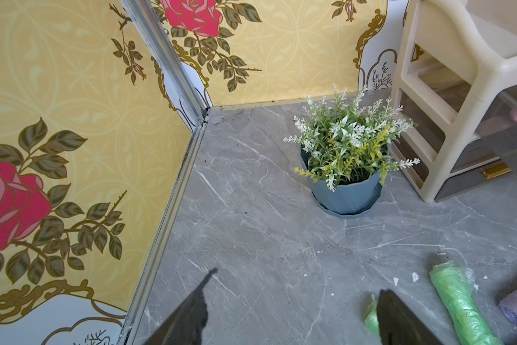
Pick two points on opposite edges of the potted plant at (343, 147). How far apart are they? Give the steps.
Real span ≈ 13.6 cm
Opposite edges: (310, 178), (390, 105)
Span in the image = √((390 − 310)² + (178 − 105)²) = 108 px
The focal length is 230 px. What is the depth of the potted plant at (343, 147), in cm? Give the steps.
Depth = focal length × real span / span in the image = 230 × 13.6 / 108 = 29.0 cm
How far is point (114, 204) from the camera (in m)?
0.430
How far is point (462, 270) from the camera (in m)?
0.317
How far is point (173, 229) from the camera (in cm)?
47.7
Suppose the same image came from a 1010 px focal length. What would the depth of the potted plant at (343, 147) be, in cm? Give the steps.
Depth = focal length × real span / span in the image = 1010 × 13.6 / 108 = 127.2 cm
